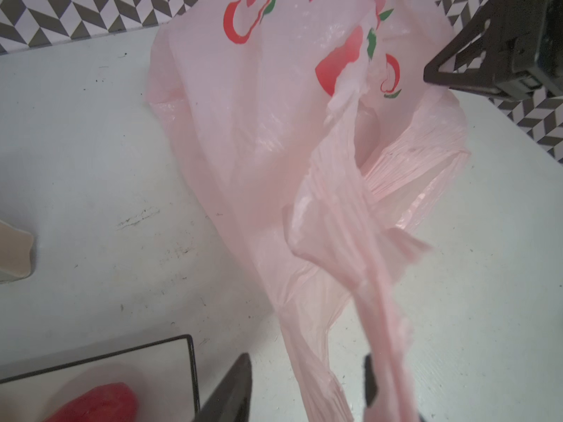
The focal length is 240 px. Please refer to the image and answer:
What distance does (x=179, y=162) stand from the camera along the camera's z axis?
0.966 feet

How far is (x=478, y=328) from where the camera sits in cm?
23.4

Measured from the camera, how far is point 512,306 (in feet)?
0.81

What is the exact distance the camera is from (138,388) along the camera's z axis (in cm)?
18.9

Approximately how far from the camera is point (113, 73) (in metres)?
0.35

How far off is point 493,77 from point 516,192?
0.25m

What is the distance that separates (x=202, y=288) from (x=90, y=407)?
10.2 centimetres

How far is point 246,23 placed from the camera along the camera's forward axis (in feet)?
0.63

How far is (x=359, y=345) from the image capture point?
8.54 inches

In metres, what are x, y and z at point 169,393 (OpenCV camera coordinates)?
(-0.091, 0.138, 0.188)

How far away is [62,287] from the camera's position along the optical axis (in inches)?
8.87

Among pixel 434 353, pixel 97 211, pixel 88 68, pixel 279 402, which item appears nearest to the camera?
pixel 279 402

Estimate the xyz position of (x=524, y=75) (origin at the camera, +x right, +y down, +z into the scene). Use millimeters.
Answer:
(175, -93, 164)

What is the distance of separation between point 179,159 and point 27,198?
0.15 meters

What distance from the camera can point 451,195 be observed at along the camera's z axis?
31.3 centimetres

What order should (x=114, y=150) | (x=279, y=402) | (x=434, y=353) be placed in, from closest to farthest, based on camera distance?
(x=279, y=402), (x=434, y=353), (x=114, y=150)

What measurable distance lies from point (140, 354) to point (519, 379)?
0.37 meters

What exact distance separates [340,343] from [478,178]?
311mm

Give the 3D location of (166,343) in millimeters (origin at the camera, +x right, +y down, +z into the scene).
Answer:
(-98, 107, 203)

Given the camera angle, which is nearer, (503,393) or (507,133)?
(503,393)

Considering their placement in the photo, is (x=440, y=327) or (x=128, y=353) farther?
(x=440, y=327)

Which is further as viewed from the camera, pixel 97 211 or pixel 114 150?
pixel 114 150

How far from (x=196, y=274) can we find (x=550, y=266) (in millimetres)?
433
